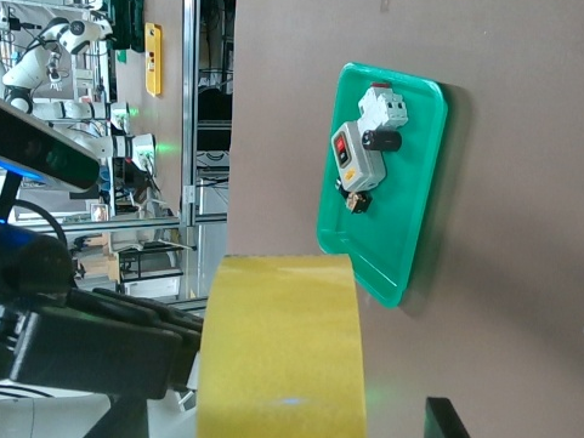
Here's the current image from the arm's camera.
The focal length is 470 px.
1. Could you work out the distance between pixel (51,255) and pixel (453,81)?
[A] 20.4 inches
[B] 31.9 inches
[C] 8.3 inches
[D] 13.0 inches
A
2. Could you work out the distance between pixel (557,356) and pixel (408,214)?
[A] 89.9 inches
[B] 22.2 inches
[C] 44.6 inches
[D] 11.0 inches
D
3. Could you work out the distance between pixel (236,74) and pixel (27,333)?
[A] 49.4 inches
[B] 23.9 inches
A
4. Between pixel (71,341) and pixel (557,356), what's closest to the camera?
[A] pixel (71,341)
[B] pixel (557,356)
A
5. Can you see whether pixel (27,333) or pixel (408,214) is farther from the camera?
[A] pixel (408,214)
[B] pixel (27,333)
A
6. depth from camera for pixel (453,81)
[A] 76.8 inches
[B] 42.4 inches
[C] 12.9 inches
[D] 23.4 inches
D
7. Find the depth of pixel (236,74).
[A] 88.5 inches
[B] 19.6 inches
[C] 53.5 inches
[D] 32.4 inches
C
8. What's the distance from my viewpoint to pixel (51,255)?
[A] 9.7 inches
[B] 5.1 inches
A
